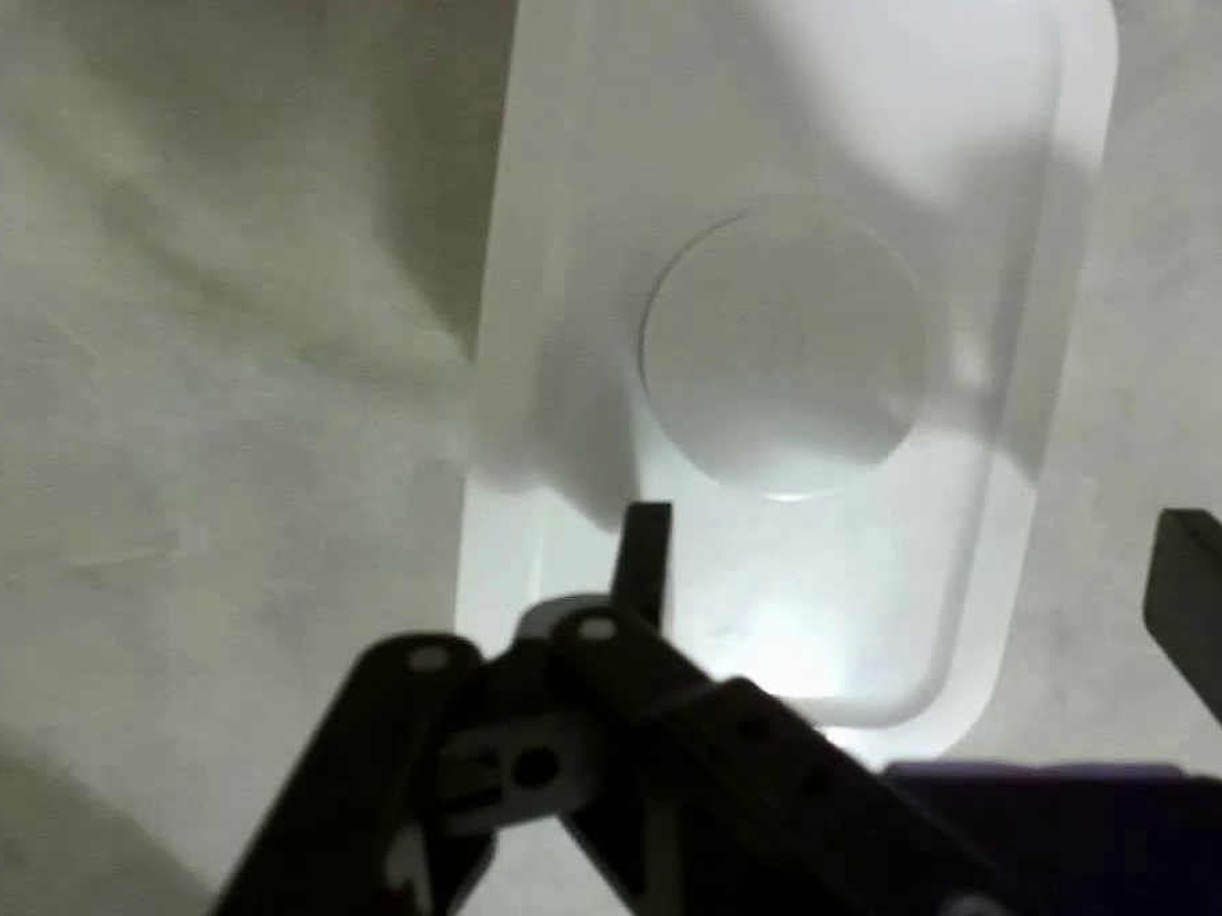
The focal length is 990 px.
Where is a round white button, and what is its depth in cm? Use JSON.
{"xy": [784, 352], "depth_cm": 17.8}
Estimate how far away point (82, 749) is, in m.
0.337
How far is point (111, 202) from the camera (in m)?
0.308
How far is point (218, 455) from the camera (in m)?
0.326
